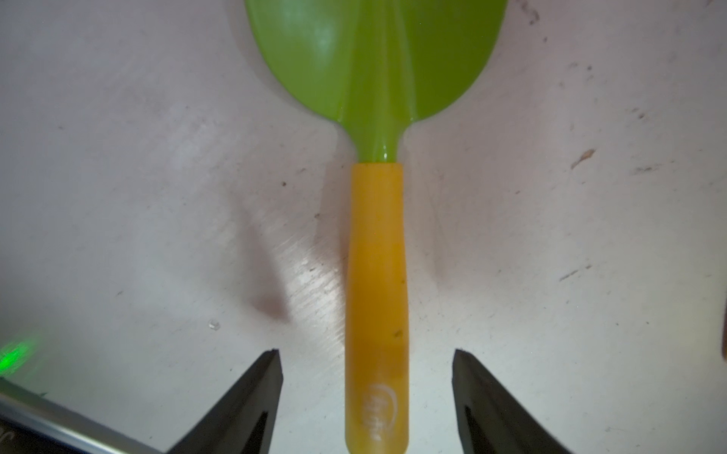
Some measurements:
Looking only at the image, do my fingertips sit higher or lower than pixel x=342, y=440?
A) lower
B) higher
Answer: B
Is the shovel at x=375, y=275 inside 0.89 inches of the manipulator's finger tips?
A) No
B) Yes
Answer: A
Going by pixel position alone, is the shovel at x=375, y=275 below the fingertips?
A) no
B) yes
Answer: A
